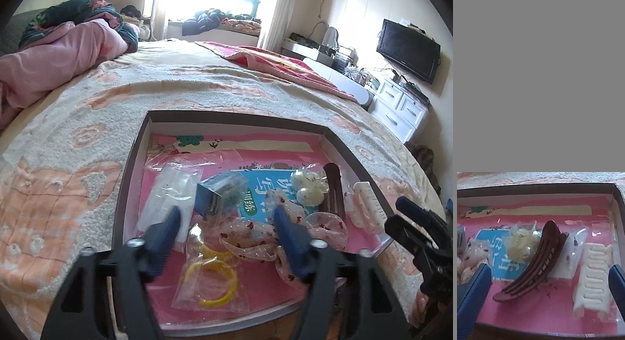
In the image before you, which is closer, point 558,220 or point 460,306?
point 460,306

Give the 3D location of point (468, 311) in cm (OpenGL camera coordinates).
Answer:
(-3.6, -2.9, -8.7)

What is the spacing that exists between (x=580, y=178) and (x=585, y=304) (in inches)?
11.94

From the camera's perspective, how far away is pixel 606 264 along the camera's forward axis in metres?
0.154

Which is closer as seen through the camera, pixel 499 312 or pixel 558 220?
pixel 499 312

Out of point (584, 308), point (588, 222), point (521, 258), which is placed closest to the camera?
point (584, 308)

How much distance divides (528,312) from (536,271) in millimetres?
42

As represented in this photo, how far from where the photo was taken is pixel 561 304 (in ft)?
0.580

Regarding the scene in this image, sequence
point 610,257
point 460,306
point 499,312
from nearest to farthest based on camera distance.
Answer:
point 460,306 → point 610,257 → point 499,312

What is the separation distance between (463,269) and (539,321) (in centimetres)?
9.2

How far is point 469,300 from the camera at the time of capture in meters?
0.089

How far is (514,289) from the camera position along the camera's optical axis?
0.582ft

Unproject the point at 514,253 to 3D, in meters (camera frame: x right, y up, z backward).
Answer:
(-0.029, 0.002, -0.208)

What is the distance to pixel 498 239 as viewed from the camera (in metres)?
0.252

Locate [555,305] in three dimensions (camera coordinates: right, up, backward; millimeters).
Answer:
(14, -48, -178)

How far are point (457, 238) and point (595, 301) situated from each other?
18.5 centimetres

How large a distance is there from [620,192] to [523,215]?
15.0 cm

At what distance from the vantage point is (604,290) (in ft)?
0.451

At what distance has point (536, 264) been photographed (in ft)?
0.635

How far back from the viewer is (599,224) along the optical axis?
250mm

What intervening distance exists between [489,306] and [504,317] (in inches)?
0.83

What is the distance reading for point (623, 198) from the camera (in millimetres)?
219

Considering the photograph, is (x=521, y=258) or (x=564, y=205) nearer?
(x=521, y=258)
